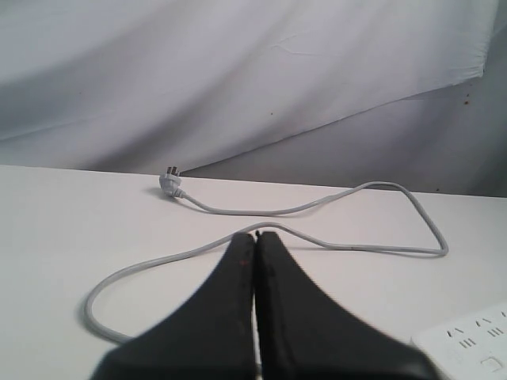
The lateral offset of the strip at (468, 341) from the gripper fingertips is 20.4 cm to the right.
In the eye-in-hand camera, the up/down gap between the gripper's aim and the strip at (468, 341) is 21.0 cm down.
Depth-wise, along the approach, the strip at (468, 341) lies in front of the fingers by 19.3 cm.
